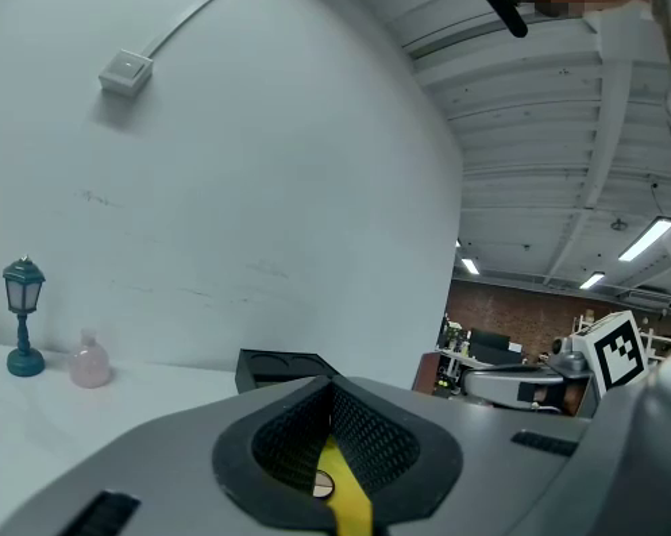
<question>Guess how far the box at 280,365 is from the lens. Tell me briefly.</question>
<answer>The depth is 39.5 centimeters.</answer>
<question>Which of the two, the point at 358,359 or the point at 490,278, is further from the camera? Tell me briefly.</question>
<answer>The point at 490,278 is deeper.</answer>
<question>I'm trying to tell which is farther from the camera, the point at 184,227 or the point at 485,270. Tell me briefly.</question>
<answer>It's the point at 485,270.</answer>
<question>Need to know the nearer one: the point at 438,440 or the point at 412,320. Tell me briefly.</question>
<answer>I'd say the point at 438,440.</answer>
